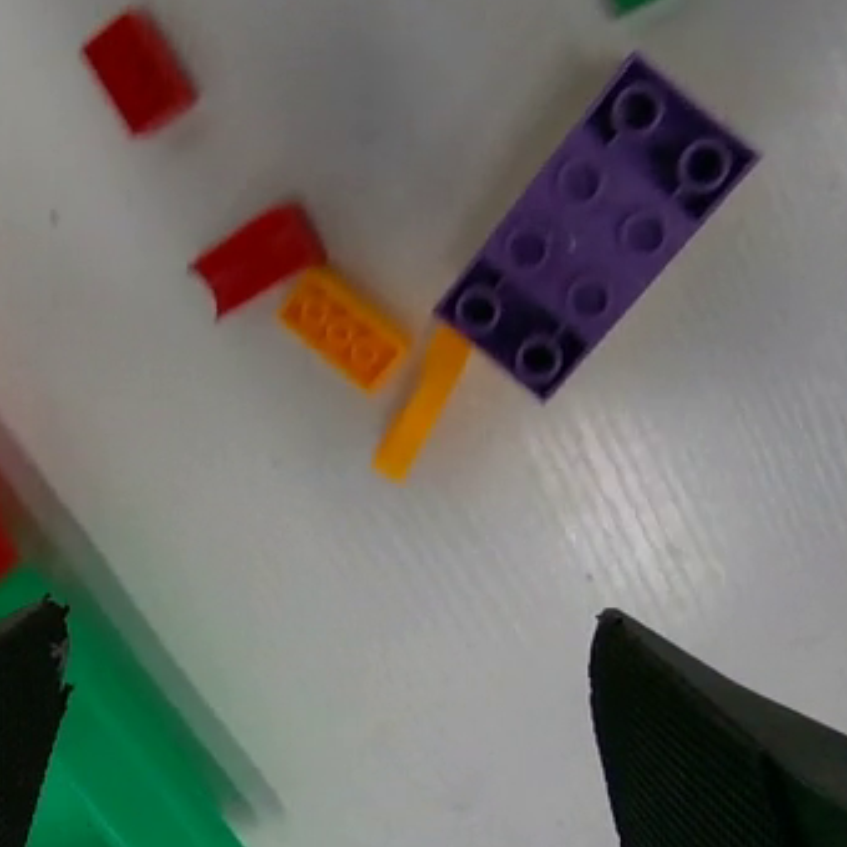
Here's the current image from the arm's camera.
If I pad the canvas so the purple brick at column 646, row 165 ends up centred, which side needs no padding, right or left?
=> left
Sweeping the purple brick at column 646, row 165 away from the yellow brick at column 330, row 315 means moving it which way in the image, right or left?
=> right
